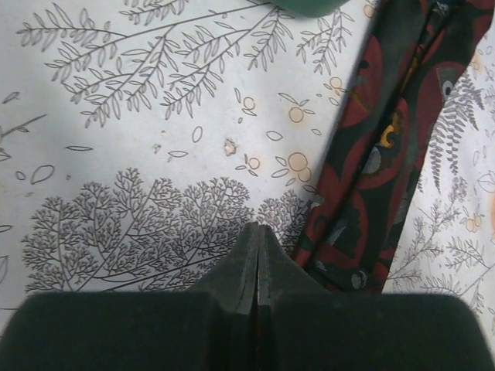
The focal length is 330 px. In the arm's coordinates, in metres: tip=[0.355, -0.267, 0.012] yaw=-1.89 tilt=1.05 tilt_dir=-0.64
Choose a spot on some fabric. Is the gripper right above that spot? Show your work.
Fabric: pixel (428, 32)
Where the gripper would land: (254, 230)
Gap right in the image ≈ 0.117 m
Gap up in the image ≈ 0.124 m
Image right, in the arm's axes = (cos(yaw), sin(yaw)) = (cos(-1.89), sin(-1.89)) = (-0.314, -0.949)
Image up, in the arm's axes = (-sin(yaw), cos(yaw)) = (0.949, -0.314)
Move = gap right × image right + gap up × image up = 0.117 × (-0.314, -0.949) + 0.124 × (0.949, -0.314) = (0.081, -0.150) m
New position = tip + move = (0.355, -0.267) + (0.081, -0.150) = (0.436, -0.417) m
Distance to move = √(0.081² + (-0.150)²) = 0.170 m
Lined up (within 0.02 m)? 0.170 ≥ 0.02, so no
